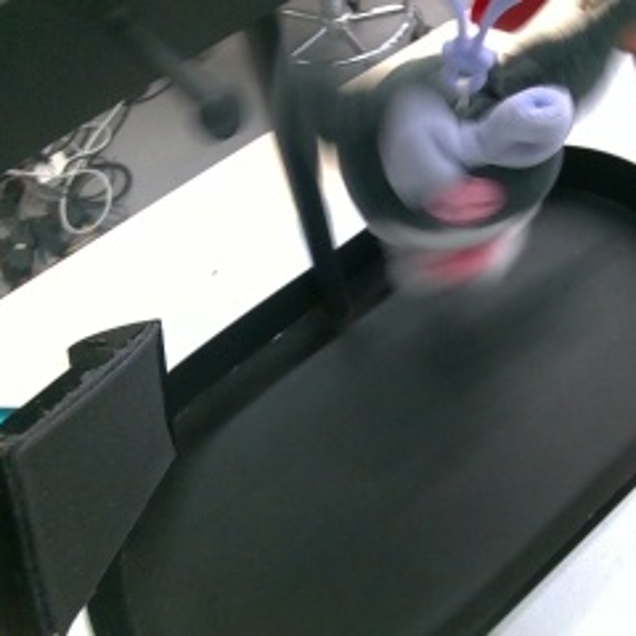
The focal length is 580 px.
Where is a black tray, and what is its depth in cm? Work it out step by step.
Position in the image: (412, 443)
Edge pixels: (296, 281), (526, 588)
Apparent size = sqrt((526 - 296)^2 + (588 - 281)^2) = 384 px
Actual size: about 15.7 cm
Distance from the camera = focal length * actual size / apparent size = 580 * 15.7 / 384 = 23.7 cm
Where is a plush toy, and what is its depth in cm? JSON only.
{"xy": [449, 139], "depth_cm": 17.4}
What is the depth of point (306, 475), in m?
0.248
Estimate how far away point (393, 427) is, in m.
0.254
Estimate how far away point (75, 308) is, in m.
0.326
